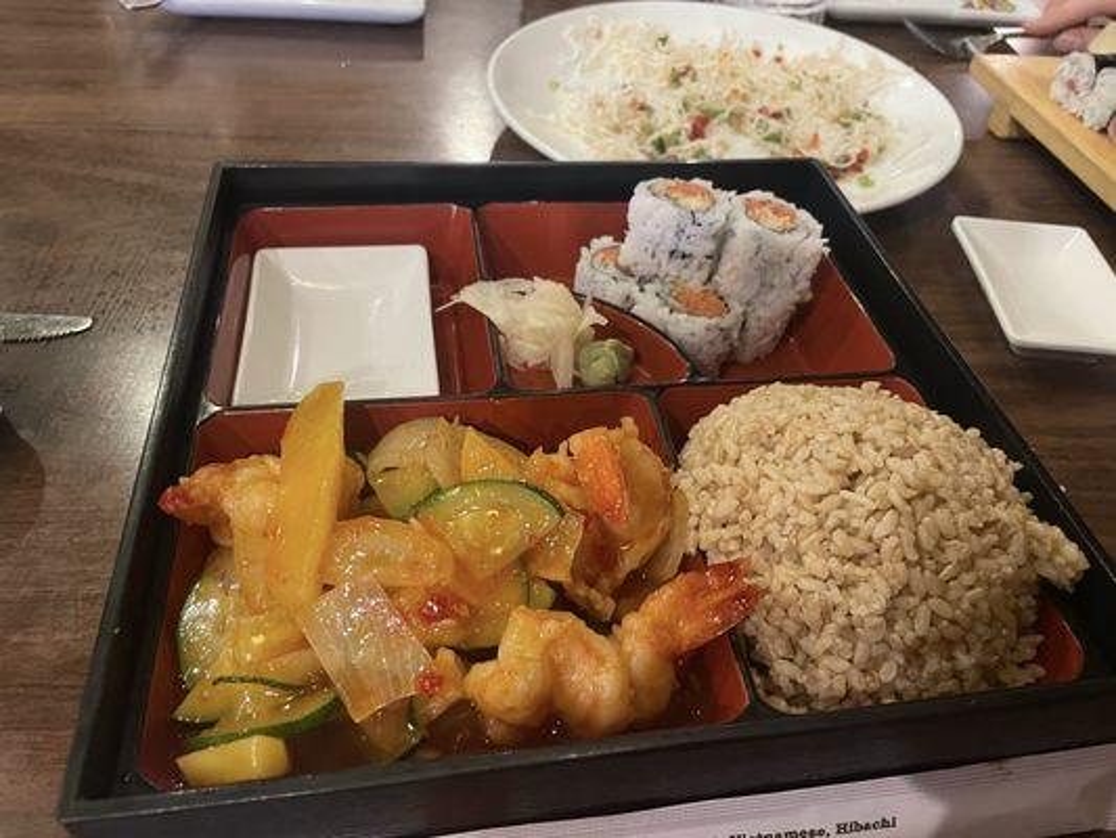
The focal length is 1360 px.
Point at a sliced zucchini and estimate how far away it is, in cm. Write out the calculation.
Location: (271, 719)
Endpoints: (187, 742), (340, 700)
Size in pixels = sqrt((340 - 187)^2 + (742 - 700)^2) = 159 px
Physical size: about 4.1 cm
Depth = focal length * physical size / size in pixels = 1360 * 4.1 / 159 = 35.1 cm
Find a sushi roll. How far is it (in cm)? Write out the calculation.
Location: (767, 267)
Endpoints: (754, 359), (777, 197)
Size in pixels = sqrt((777 - 754)^2 + (359 - 197)^2) = 164 px
Physical size: about 6.0 cm
Depth = focal length * physical size / size in pixels = 1360 * 6.0 / 164 = 49.8 cm
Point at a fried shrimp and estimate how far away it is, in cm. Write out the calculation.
Location: (606, 663)
Endpoints: (478, 709), (756, 596)
Size in pixels = sqrt((756 - 478)^2 + (709 - 596)^2) = 300 px
Physical size: about 7.8 cm
Depth = focal length * physical size / size in pixels = 1360 * 7.8 / 300 = 35.4 cm
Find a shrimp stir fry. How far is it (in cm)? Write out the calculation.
Location: (444, 585)
Endpoints: (189, 593), (754, 589)
Size in pixels = sqrt((754 - 189)^2 + (593 - 589)^2) = 565 px
Physical size: about 15.2 cm
Depth = focal length * physical size / size in pixels = 1360 * 15.2 / 565 = 36.6 cm
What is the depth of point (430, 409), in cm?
41.9
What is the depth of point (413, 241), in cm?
51.9
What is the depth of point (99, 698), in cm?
33.1
